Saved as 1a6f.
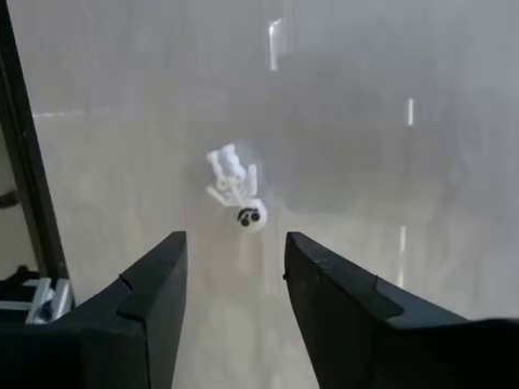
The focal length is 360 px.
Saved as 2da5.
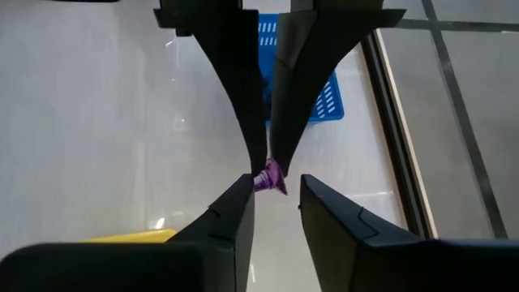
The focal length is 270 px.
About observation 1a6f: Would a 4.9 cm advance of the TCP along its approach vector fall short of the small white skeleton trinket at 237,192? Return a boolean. False
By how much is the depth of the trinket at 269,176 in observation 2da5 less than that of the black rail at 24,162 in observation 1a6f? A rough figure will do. 4 cm
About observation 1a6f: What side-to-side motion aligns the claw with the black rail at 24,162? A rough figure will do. 10 cm left
